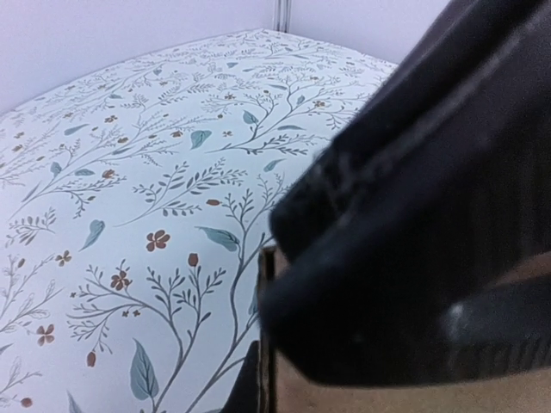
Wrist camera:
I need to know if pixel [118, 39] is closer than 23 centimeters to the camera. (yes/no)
no

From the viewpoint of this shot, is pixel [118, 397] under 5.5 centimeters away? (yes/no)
no

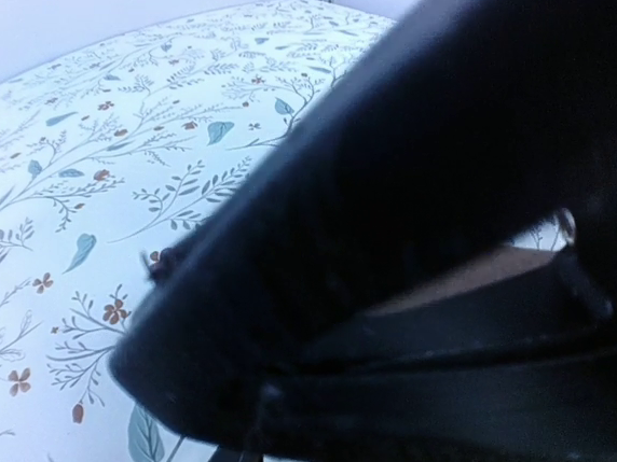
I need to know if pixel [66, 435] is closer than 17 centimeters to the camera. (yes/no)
yes

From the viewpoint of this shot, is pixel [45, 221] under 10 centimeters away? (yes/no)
no

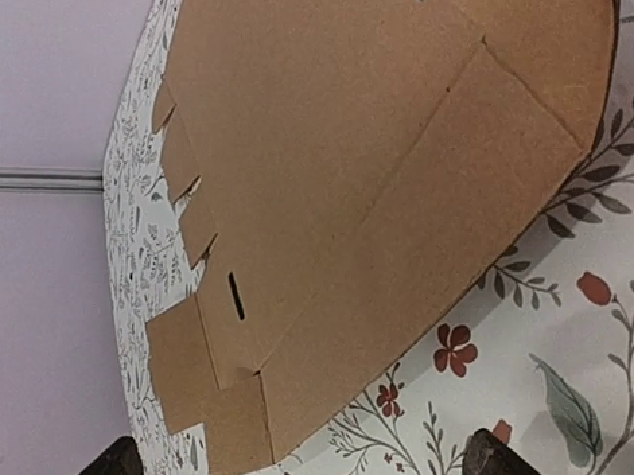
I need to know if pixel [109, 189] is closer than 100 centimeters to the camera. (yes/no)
yes

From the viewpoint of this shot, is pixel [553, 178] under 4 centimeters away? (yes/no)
no

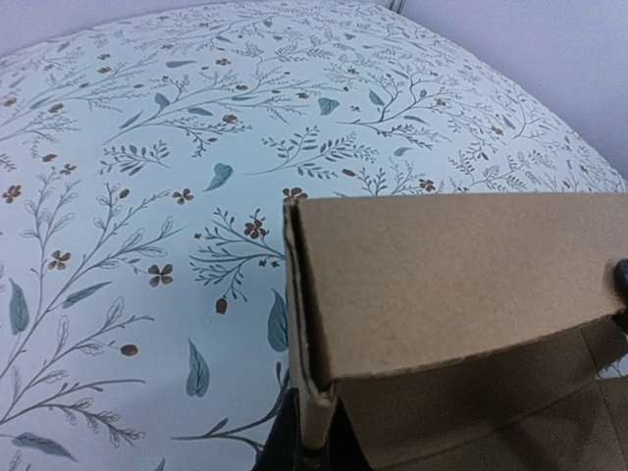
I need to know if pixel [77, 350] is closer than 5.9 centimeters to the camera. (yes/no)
no

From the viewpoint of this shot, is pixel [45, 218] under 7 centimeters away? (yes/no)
no

